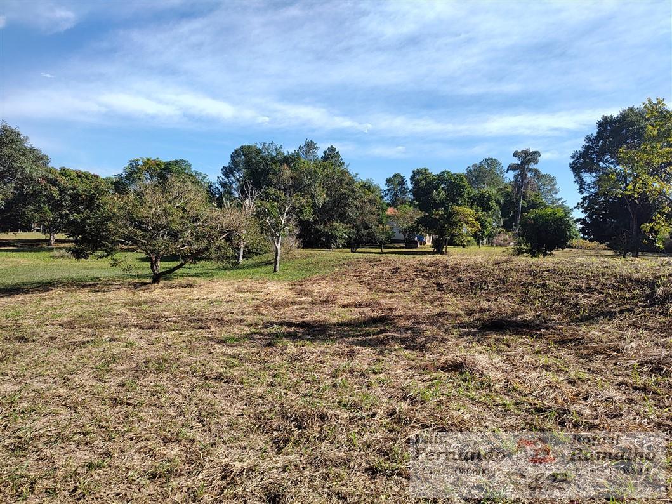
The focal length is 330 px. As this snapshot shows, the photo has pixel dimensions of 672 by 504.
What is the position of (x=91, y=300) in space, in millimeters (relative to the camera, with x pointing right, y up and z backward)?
(-8171, -1619, -10930)

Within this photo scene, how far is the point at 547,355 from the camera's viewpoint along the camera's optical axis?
16.6 feet

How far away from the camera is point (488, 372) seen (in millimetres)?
4523

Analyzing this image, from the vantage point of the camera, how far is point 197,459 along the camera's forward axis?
2953 millimetres

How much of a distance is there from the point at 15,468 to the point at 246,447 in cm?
194

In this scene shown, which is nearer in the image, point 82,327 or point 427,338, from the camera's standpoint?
point 427,338

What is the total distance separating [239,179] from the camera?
4994cm

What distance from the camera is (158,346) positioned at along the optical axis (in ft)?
20.1

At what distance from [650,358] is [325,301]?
24.6 ft

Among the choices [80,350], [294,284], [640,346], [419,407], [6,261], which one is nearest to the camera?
[419,407]

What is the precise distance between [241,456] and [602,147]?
186 feet

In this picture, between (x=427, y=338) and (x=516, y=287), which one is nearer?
(x=427, y=338)

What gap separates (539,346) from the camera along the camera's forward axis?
5.44 m

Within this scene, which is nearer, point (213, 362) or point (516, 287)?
point (213, 362)

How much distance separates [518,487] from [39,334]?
8.87 metres

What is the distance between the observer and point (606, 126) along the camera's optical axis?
43.1m

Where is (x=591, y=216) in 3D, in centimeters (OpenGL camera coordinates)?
(2717, 374, -3481)

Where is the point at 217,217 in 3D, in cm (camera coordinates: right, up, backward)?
(-543, 158, -1500)

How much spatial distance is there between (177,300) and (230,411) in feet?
27.2

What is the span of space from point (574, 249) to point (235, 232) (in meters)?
35.7

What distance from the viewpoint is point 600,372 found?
435cm

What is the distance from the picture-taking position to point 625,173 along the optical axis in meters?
7.66

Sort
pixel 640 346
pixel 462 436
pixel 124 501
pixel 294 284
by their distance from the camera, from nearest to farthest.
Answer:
pixel 124 501
pixel 462 436
pixel 640 346
pixel 294 284
